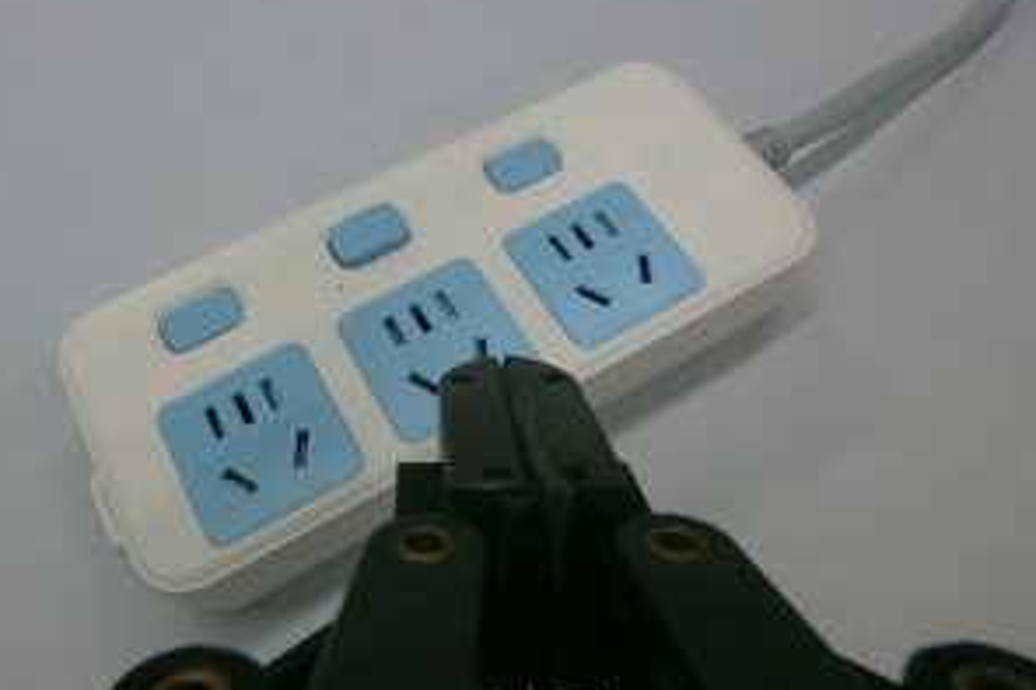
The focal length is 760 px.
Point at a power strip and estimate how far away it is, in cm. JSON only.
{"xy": [586, 236], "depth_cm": 17.4}
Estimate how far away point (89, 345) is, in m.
0.168
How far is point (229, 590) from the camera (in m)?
0.153
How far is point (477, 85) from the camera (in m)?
0.237
